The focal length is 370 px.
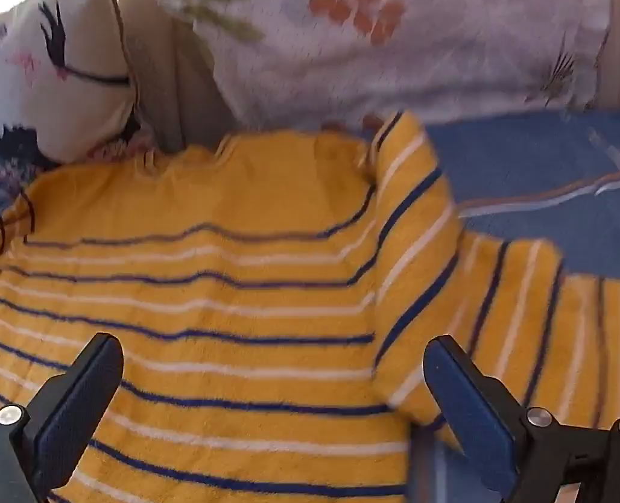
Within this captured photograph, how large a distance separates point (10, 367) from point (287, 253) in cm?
19.7

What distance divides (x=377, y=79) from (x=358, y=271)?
20.4cm

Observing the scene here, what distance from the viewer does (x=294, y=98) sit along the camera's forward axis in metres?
0.348

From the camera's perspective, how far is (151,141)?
41.6 cm

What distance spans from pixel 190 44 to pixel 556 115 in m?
0.427

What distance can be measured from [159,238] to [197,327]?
0.091m

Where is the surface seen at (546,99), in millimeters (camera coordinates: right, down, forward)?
(265, -159, 323)

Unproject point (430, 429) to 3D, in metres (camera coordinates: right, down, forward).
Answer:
(0.054, 0.078, 0.143)

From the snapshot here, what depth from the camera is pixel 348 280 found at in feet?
0.697

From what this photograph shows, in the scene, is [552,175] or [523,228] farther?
[552,175]

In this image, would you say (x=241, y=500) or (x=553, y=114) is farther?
(x=553, y=114)

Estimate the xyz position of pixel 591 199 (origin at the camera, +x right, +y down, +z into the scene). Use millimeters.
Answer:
(233, -38, 238)

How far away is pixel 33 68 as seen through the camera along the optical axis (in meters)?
0.258

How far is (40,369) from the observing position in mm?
170

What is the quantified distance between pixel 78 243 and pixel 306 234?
186mm

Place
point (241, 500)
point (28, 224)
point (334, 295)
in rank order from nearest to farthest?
1. point (241, 500)
2. point (334, 295)
3. point (28, 224)

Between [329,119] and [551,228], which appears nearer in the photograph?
[551,228]

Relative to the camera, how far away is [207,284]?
21.8cm

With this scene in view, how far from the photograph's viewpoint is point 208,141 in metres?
0.433

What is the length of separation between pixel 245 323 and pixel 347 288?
0.059m

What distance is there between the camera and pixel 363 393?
161 mm

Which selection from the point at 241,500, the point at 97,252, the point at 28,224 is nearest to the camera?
the point at 241,500

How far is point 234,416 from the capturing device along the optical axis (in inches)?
6.10
